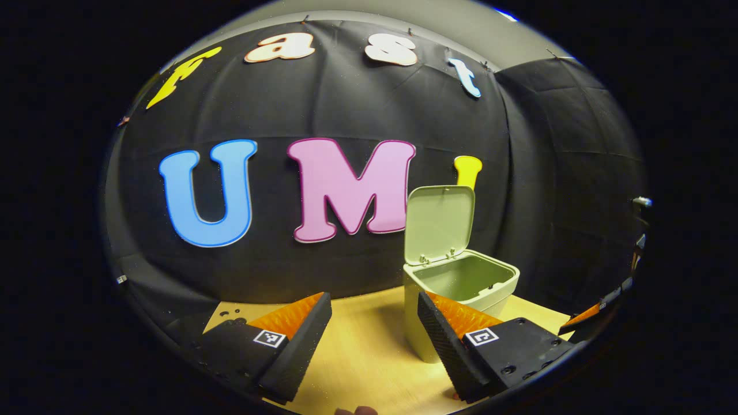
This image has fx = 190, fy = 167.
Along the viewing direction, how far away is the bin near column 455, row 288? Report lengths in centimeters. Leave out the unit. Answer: 46.0
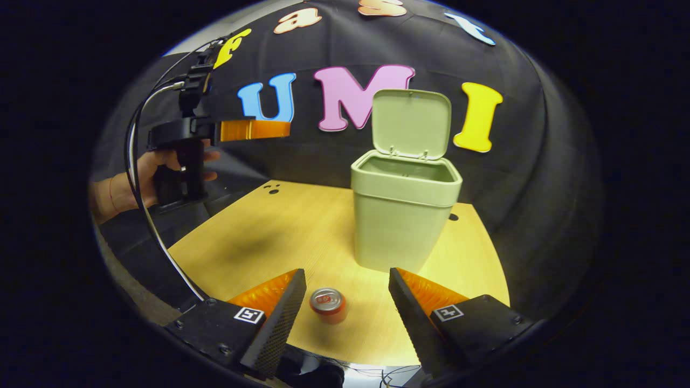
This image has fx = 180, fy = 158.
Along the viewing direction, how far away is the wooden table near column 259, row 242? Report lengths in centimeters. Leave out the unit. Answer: 48.7
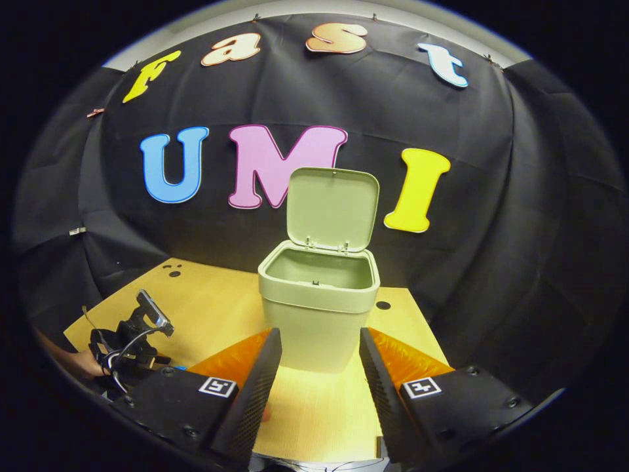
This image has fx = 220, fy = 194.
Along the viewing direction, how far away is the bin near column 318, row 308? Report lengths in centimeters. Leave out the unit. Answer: 28.6
